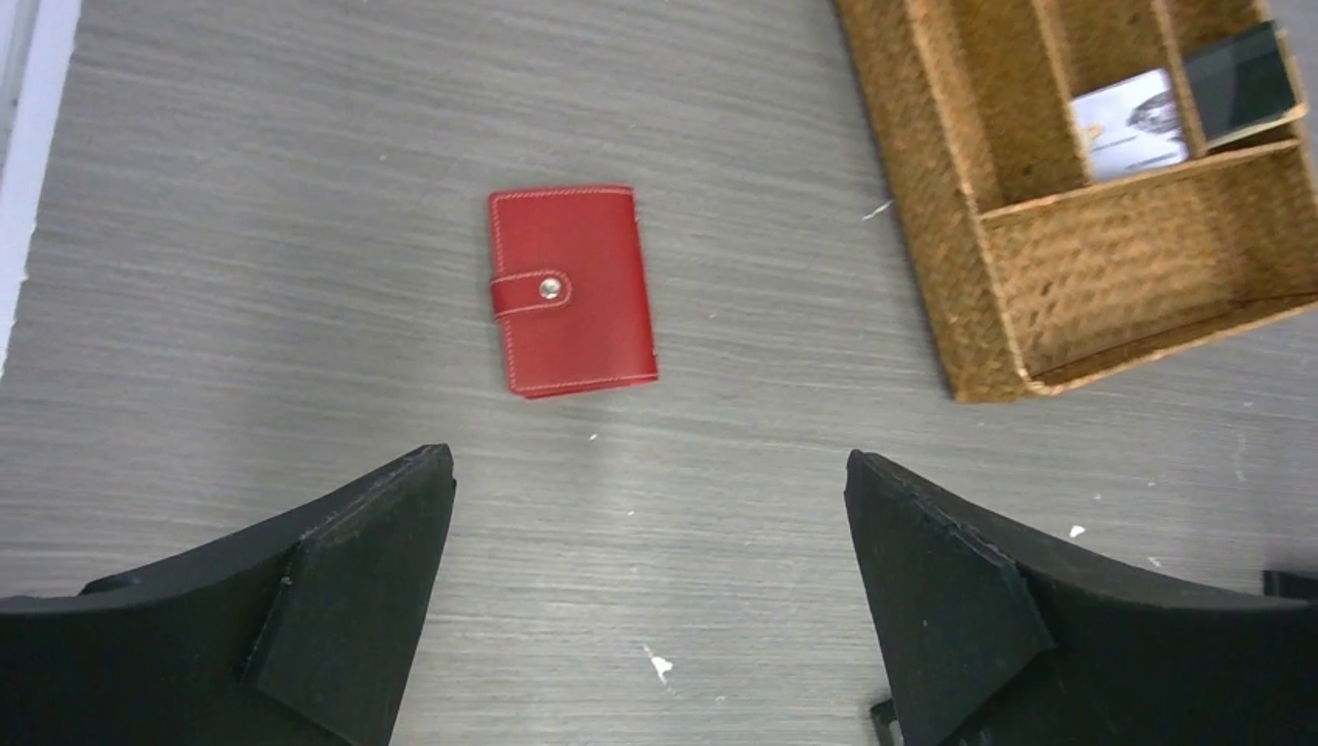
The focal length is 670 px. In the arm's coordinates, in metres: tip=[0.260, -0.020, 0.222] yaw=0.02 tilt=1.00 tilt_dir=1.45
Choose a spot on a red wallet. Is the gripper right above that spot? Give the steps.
Red wallet: at (569, 296)
Spot straight below the gripper: (560, 452)
Error right in the image ≈ 0.001 m
Error up in the image ≈ 0.078 m
Image right, in the arm's axes = (cos(yaw), sin(yaw)) = (cos(0.02), sin(0.02)) = (1.000, 0.020)
Image up, in the arm's axes = (-sin(yaw), cos(yaw)) = (-0.020, 1.000)
Move = error right · image right + error up · image up = 0.001 · (1.000, 0.020) + 0.078 · (-0.020, 1.000) = (-0.001, 0.078) m
New position = tip + move = (0.260, -0.020) + (-0.001, 0.078) = (0.259, 0.058) m
Length of the move = √((-0.001)² + 0.078²) = 0.078 m
Lined up (within 0.02 m)? 0.078 ≥ 0.02, so no
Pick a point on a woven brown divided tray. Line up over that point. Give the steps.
Woven brown divided tray: at (1087, 275)
Spot straight below the gripper: (560, 452)
Error right in the image ≈ 0.344 m
Error up in the image ≈ 0.116 m
Image right, in the arm's axes = (cos(yaw), sin(yaw)) = (cos(0.02), sin(0.02)) = (1.000, 0.020)
Image up, in the arm's axes = (-sin(yaw), cos(yaw)) = (-0.020, 1.000)
Move = error right · image right + error up · image up = 0.344 · (1.000, 0.020) + 0.116 · (-0.020, 1.000) = (0.342, 0.123) m
New position = tip + move = (0.260, -0.020) + (0.342, 0.123) = (0.602, 0.103) m
Length of the move = √(0.342² + 0.123²) = 0.363 m
Already lined up (within 0.02 m)? 0.363 ≥ 0.02, so no
